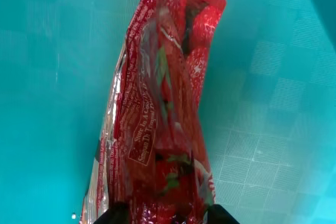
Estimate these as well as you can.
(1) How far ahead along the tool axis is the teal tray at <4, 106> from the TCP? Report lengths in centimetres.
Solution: 2.9
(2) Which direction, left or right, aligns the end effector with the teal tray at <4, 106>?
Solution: left
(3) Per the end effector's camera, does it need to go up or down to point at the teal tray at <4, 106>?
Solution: up
